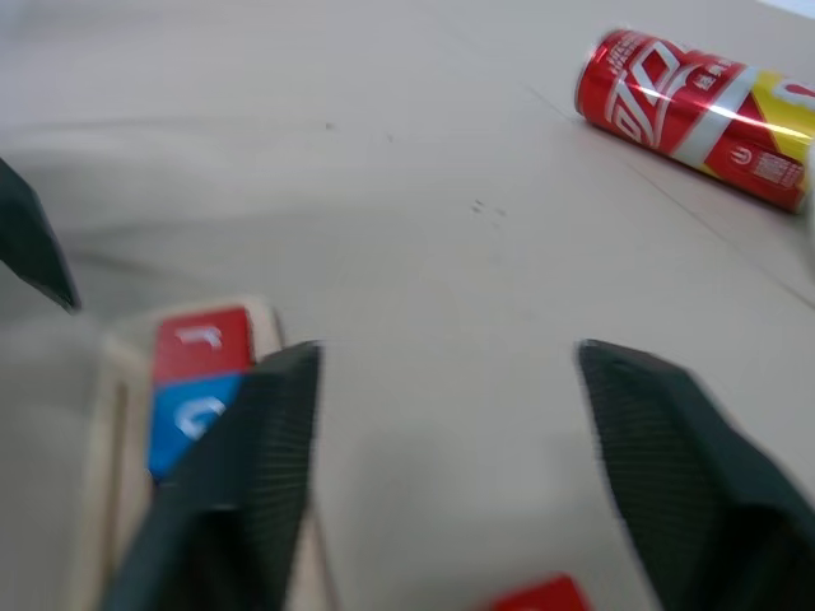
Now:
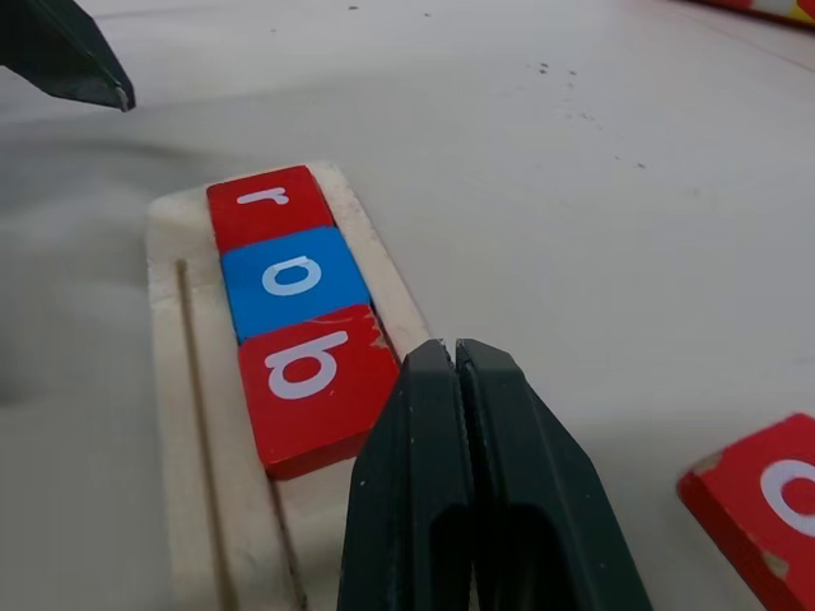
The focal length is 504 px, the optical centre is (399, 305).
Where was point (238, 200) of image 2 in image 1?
[181, 337]
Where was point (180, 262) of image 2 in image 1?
[124, 389]
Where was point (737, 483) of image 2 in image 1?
out of view
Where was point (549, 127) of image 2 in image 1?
[466, 271]
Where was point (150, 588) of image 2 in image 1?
out of view
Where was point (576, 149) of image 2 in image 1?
[482, 296]
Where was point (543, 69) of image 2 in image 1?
[478, 206]
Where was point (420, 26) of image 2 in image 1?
[384, 151]
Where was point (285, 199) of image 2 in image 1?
[217, 340]
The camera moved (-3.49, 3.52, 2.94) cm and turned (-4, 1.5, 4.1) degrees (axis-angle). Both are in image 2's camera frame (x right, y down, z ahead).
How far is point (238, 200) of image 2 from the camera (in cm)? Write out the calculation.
Same point in image 1: (181, 337)
Lens distortion: small
Without the rotation = (181, 337) rotated by (4, -1.5, -4.1) degrees = (167, 318)
Shift in y = 318 - 200 = 118 px
Pixels from centre = 318 - 305 = 13 px
Depth = (focal length * move down - pixels from centre * move ahead) / shift = (504 * 3.52 - 13 * 2.94) / 118 = (1774.08 - 38.22) / 118 = 1735.86 / 118 = 14.7 cm
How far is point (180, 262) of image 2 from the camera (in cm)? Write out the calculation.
Same point in image 1: (124, 389)
Lens distortion: small
Without the rotation = (124, 389) rotated by (4, -1.5, -4.1) degrees = (115, 374)
Shift in y = 374 - 262 = 112 px
Pixels from centre = 374 - 305 = 69 px
Depth = (focal length * move down - pixels from centre * move ahead) / shift = (504 * 3.52 - 69 * 2.94) / 112 = (1774.08 - 202.86) / 112 = 1571.22 / 112 = 14.0 cm
